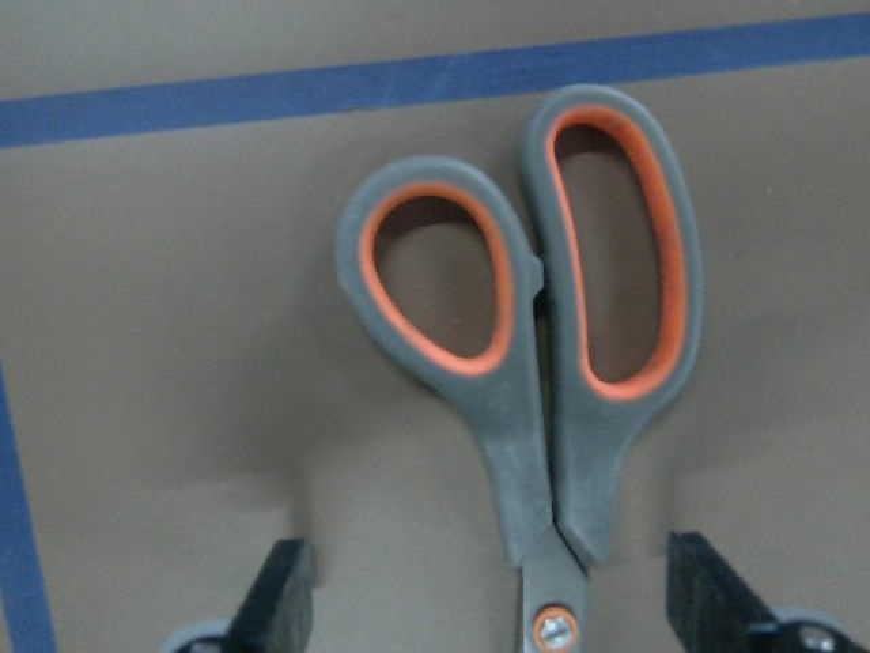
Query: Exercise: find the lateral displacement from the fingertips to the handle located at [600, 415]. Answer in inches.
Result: Right: 1 inch.
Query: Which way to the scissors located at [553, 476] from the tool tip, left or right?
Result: Right.
